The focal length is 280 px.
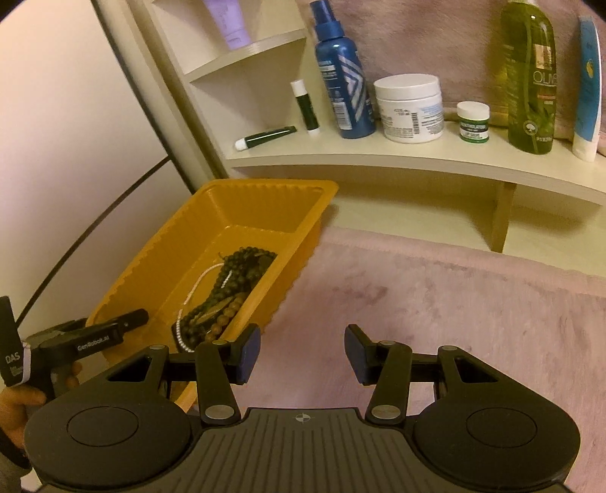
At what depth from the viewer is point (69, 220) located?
36.8cm

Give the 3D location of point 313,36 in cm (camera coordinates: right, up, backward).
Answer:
(1.6, 25.4, -24.8)

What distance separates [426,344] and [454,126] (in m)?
0.218

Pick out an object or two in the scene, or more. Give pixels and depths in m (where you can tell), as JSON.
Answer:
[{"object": "small green jar", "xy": [472, 121], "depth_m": 0.196}, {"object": "pink cloth", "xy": [455, 303], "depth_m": 0.219}, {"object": "beads", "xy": [235, 281], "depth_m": 0.294}, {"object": "white jar", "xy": [411, 108], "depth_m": 0.209}, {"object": "green bottle", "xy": [530, 76]}, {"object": "cream shelf", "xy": [417, 159], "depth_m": 0.221}]

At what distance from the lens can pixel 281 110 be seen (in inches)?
14.36

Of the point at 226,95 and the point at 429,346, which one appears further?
the point at 226,95

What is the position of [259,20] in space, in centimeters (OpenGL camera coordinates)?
(-5.1, 30.0, -25.7)

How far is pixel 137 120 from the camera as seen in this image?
0.420 m

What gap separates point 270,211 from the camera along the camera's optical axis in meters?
0.349

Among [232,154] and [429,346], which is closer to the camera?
[429,346]

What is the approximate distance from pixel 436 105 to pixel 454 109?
43 mm

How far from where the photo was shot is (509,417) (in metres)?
0.044

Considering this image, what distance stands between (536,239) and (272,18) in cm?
39.9

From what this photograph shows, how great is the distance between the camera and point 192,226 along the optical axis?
0.371m

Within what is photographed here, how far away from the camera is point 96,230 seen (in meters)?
0.416

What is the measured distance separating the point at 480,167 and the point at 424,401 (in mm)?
188

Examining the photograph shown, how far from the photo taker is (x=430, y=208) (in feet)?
1.037

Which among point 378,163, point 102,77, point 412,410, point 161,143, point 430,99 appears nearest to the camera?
point 412,410
